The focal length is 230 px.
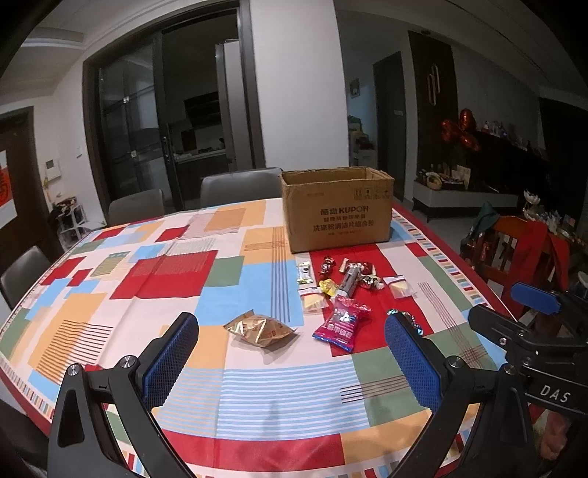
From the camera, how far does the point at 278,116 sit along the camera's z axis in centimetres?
134.0

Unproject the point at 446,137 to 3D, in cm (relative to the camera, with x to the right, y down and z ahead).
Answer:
(182.6, -132.8, 195.6)

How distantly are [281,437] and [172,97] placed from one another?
14.062 ft

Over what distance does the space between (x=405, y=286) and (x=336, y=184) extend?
0.230m

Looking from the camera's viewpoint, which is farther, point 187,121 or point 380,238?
point 187,121

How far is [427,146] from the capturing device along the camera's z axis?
212.9 cm

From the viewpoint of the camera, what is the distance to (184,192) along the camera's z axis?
348.2 centimetres

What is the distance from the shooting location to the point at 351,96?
3.707 metres

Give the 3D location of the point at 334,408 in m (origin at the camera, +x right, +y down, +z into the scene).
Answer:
(0.049, 0.178, 0.206)

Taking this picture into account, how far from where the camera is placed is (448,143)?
2061mm

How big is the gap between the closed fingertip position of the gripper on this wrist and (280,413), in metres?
0.168

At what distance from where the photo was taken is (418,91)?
1.793 meters

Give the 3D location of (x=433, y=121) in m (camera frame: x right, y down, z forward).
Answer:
(1.666, -1.506, 1.956)

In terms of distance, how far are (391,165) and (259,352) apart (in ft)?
11.526

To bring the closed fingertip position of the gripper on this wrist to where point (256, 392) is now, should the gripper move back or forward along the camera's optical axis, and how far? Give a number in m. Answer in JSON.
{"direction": "forward", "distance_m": 0.102}

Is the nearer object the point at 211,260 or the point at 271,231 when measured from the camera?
the point at 211,260

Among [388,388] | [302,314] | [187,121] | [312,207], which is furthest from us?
[187,121]

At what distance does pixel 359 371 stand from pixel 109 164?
7.545 feet

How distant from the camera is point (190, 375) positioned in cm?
25.1

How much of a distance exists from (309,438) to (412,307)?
0.828 ft

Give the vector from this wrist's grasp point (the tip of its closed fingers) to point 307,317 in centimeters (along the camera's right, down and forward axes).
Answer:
(2.5, 6.8, 20.6)

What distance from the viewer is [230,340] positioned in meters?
0.305

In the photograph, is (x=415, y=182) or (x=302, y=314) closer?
(x=302, y=314)

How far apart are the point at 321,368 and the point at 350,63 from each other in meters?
4.505

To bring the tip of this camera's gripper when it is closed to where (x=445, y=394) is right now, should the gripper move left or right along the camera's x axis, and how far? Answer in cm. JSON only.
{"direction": "right", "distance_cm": 5.0}

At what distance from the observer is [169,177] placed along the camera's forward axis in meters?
1.574

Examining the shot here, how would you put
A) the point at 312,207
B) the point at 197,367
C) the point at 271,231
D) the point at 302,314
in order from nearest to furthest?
1. the point at 197,367
2. the point at 302,314
3. the point at 312,207
4. the point at 271,231
